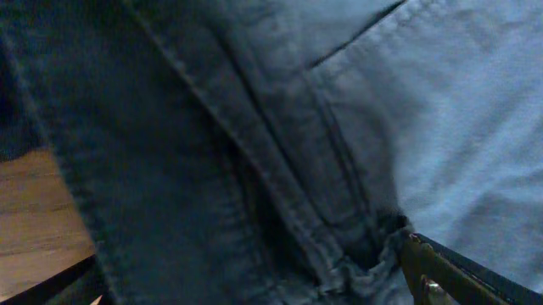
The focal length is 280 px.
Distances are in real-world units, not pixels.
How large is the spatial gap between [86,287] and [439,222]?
118mm

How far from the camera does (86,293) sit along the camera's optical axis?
0.224 ft

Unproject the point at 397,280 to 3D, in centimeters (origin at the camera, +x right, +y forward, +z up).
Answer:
(4.5, 9.9, -4.7)

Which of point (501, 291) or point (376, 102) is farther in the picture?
point (376, 102)

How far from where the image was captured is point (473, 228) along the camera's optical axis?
0.111 m

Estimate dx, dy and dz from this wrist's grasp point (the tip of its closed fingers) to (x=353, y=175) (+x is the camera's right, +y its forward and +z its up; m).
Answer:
(0.029, 0.003, 0.026)

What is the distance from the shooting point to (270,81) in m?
0.089

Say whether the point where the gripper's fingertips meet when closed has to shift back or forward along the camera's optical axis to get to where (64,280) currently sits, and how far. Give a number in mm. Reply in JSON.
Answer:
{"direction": "back", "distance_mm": 32}

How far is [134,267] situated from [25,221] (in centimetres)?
4.0

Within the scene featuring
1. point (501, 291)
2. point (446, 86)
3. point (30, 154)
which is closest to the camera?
point (501, 291)

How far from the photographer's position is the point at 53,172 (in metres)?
0.088

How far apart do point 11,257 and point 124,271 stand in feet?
0.126

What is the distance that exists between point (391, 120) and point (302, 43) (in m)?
0.043

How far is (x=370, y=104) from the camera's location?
0.099 m

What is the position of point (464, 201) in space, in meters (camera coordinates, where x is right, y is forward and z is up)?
(0.076, 0.109, -0.019)

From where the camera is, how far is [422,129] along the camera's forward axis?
4.13 inches

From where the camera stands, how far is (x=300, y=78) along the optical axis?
0.092 m

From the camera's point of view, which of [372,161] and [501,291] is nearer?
[501,291]

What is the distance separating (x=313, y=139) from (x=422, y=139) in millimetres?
45

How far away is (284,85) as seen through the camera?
0.091 metres

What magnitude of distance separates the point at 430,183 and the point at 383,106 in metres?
0.035

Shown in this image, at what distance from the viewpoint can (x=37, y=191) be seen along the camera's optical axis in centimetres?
8.7

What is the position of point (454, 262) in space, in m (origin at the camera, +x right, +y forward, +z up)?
(0.049, 0.074, -0.030)

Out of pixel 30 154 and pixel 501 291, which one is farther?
pixel 30 154

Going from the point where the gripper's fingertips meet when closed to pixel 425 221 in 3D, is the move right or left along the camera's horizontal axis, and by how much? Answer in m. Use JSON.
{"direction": "right", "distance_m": 0.059}

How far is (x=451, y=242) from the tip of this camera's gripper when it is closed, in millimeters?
73

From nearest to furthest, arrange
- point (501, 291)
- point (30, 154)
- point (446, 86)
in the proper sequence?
1. point (501, 291)
2. point (30, 154)
3. point (446, 86)
